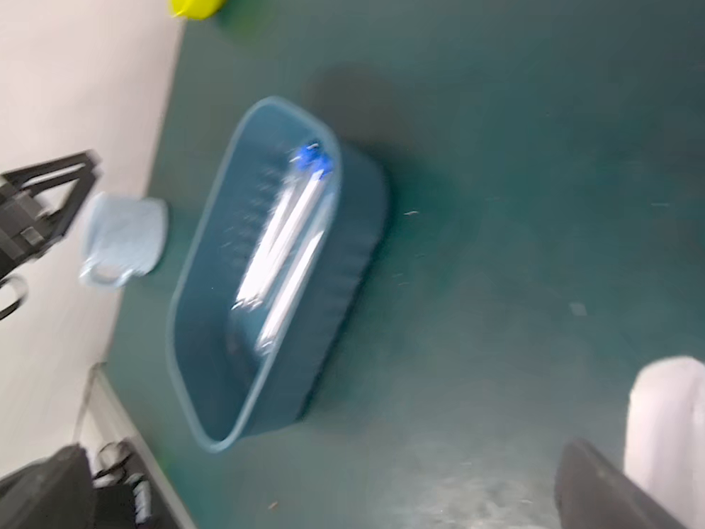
- how far do the fingers have to go forward to get to the blue plastic tray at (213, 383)
a. 6 inches b. 10 inches
- b
- I need to center on the blue plastic tray. Shift left or right?
a. left b. right
- a
